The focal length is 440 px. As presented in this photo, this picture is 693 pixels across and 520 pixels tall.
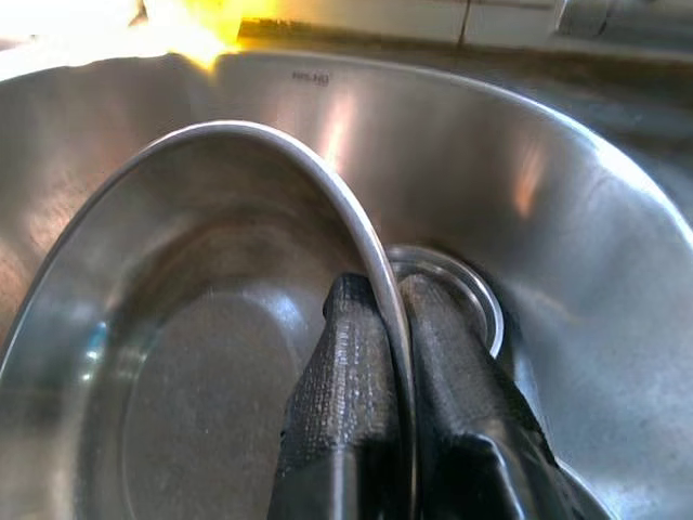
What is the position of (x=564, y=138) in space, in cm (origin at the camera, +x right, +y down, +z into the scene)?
(15.0, -8.1, 30.4)

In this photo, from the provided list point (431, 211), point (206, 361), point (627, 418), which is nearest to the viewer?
point (206, 361)

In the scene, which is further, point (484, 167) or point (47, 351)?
point (484, 167)

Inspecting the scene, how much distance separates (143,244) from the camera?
0.17m

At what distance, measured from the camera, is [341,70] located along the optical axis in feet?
1.19

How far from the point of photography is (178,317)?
0.17 metres

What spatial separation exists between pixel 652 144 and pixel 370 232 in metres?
0.29

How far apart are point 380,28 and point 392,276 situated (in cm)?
37.2

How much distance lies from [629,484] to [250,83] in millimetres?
385

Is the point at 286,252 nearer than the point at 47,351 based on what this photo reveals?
Yes

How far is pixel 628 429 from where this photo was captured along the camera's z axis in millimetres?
243

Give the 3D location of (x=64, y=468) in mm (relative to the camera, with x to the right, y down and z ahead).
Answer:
(-105, 79, 161)

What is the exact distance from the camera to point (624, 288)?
0.26 meters

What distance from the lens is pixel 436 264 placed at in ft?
1.40

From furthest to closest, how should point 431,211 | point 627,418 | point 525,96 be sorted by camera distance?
point 431,211, point 525,96, point 627,418

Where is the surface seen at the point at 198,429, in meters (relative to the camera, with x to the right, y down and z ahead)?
(-0.050, 0.058, 0.144)

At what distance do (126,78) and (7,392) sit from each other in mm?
277

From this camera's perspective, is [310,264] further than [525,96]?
No

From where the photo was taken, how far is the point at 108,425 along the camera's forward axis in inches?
6.61

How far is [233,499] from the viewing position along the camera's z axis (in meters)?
0.13

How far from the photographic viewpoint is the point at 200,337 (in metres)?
0.16

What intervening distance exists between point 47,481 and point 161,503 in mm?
49
